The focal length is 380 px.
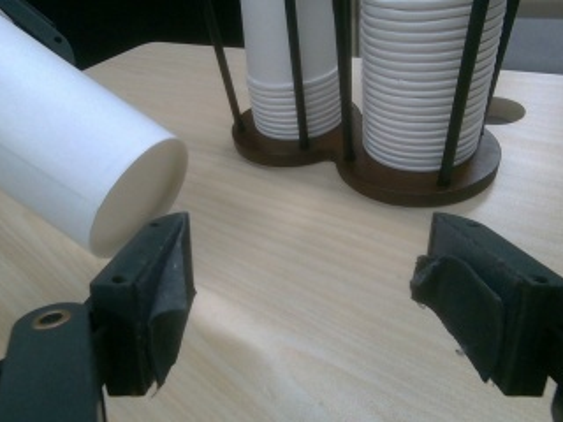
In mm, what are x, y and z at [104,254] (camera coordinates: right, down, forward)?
(-65, 16, 138)

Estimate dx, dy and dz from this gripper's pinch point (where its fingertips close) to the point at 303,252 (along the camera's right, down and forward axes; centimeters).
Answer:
(0.6, 1.7, 10.7)

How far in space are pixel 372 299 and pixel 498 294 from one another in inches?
4.69

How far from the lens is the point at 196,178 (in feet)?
0.97

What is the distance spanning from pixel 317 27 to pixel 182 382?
0.720ft

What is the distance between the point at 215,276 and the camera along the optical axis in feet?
0.71

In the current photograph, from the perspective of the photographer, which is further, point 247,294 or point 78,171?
point 247,294

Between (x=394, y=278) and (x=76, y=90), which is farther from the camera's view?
(x=394, y=278)

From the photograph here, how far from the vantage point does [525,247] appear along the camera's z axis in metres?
0.20

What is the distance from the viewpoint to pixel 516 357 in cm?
6.9

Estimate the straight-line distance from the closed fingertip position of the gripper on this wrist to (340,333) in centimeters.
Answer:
8.5

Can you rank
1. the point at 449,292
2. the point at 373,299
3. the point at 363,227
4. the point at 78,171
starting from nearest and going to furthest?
the point at 449,292 < the point at 78,171 < the point at 373,299 < the point at 363,227

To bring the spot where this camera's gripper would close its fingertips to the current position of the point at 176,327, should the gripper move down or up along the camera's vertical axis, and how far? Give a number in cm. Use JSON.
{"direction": "down", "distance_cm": 1.8}

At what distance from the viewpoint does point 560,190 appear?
22.5 cm

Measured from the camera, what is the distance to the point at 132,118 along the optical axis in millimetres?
134

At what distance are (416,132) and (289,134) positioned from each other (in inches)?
3.86

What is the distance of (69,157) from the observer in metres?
0.12

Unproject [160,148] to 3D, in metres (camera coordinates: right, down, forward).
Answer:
(-0.042, -0.022, 0.134)

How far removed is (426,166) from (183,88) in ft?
1.02

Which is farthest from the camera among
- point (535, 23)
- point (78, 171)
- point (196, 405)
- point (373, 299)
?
point (535, 23)

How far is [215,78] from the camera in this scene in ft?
1.49

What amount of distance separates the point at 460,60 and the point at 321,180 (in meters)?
0.11

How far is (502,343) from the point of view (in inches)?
2.81

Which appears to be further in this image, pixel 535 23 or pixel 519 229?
pixel 535 23

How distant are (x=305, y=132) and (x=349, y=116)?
1.61 inches

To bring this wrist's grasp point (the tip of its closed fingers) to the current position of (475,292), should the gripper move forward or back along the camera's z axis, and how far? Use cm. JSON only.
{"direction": "back", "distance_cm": 3.4}

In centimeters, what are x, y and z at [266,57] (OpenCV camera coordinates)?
(-1.0, -10.4, 25.8)
